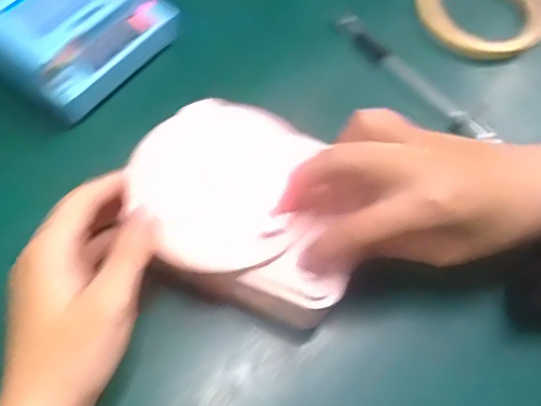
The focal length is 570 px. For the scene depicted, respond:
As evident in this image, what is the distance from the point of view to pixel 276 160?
0.335 m

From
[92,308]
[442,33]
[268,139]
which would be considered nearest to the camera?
[92,308]

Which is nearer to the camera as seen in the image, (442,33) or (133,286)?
(133,286)

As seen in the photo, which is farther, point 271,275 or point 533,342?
point 533,342

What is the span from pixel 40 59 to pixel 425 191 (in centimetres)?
24.5

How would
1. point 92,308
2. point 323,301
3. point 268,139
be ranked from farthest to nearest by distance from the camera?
point 268,139
point 323,301
point 92,308

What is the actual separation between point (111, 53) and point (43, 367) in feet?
0.691

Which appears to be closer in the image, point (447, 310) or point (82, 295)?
point (82, 295)

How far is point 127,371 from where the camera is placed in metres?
0.339

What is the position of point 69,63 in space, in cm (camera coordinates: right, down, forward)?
(-12.7, -8.8, 35.0)

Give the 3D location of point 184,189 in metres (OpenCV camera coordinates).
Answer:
(-0.048, -0.008, 0.318)

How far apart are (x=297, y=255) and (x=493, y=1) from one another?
298 millimetres

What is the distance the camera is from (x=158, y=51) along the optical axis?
15.67 inches

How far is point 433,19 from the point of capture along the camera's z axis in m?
0.440

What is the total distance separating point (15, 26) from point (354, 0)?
1.006 ft

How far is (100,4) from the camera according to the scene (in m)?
0.370

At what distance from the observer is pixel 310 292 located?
12.02 inches

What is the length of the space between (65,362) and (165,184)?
0.107 m

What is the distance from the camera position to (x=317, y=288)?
0.306 m

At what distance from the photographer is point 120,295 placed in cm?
27.4

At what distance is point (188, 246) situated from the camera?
0.988 ft

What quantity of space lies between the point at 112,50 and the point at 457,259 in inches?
9.89

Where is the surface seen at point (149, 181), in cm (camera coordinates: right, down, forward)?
(-6.8, -1.2, 31.7)
